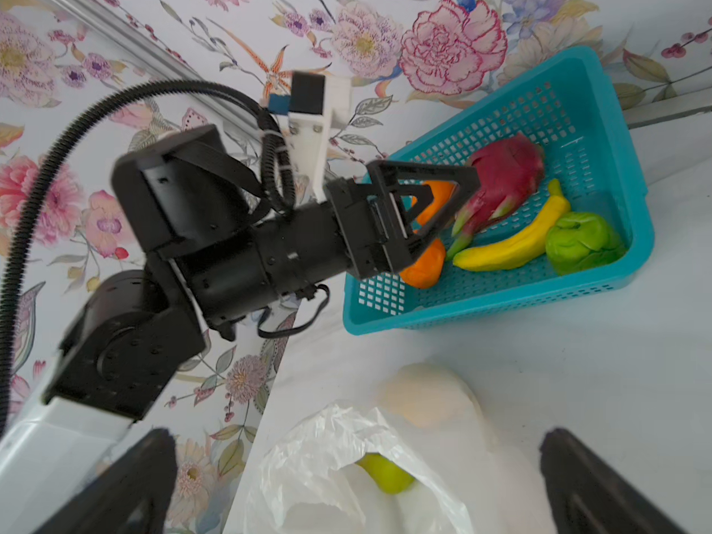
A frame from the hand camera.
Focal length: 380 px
Q1. How far back from the lens is pixel (1, 31)? Tell me briefly.
A1. 54.6 cm or so.

Q2. Quick check: how far is pixel (600, 214) from pixel (137, 212)? Tell me briefly.
A2. 44.3 cm or so.

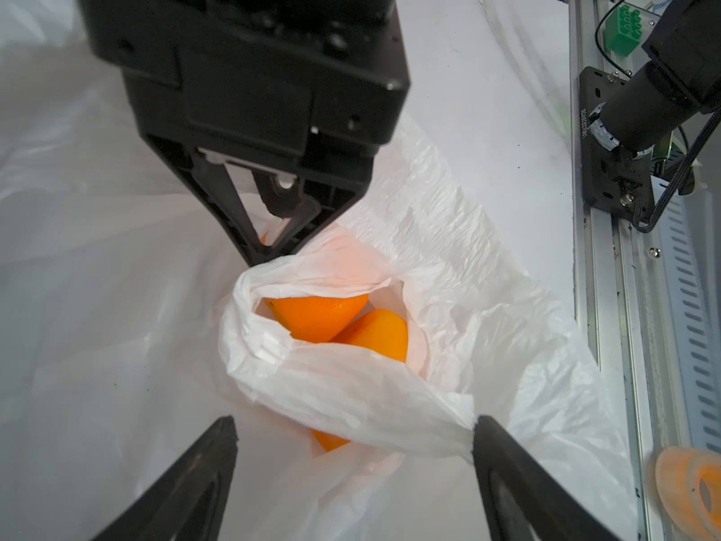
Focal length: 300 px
Q3. How far back from the lens is pixel (51, 267)? Tell me briefly.
A3. 19.4 cm or so.

Q4. Quick check: how far is pixel (243, 223) from pixel (689, 310)? Tell me briefly.
A4. 38.0 cm or so.

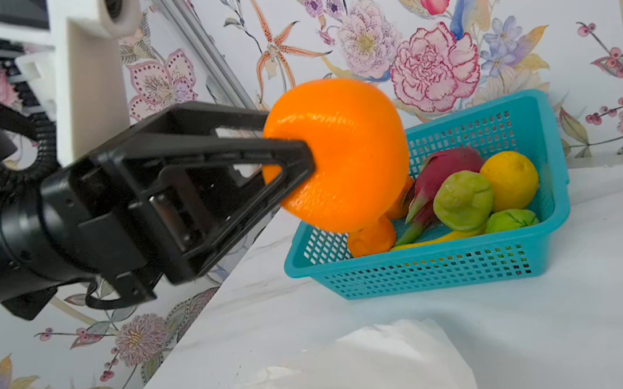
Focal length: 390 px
Q5. How far back from the lens is pixel (291, 152)? Tell me briefly.
A5. 18.3 cm or so.

Q6. Quick check: how far is pixel (153, 176) from pixel (560, 383)? Tell me briefly.
A6. 37.3 cm or so.

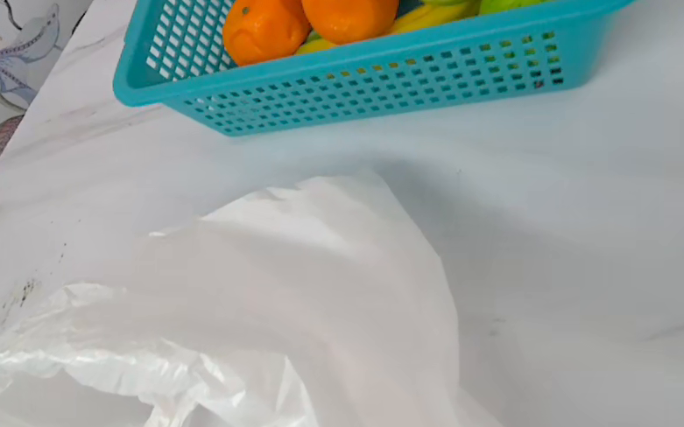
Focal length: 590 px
Q7. How far back from the lens is pixel (92, 142)? Tell me briefly.
A7. 57.8 cm or so.

Q8. Quick check: how far is pixel (514, 36) from pixel (92, 142)? Tell me briefly.
A8. 42.9 cm or so.

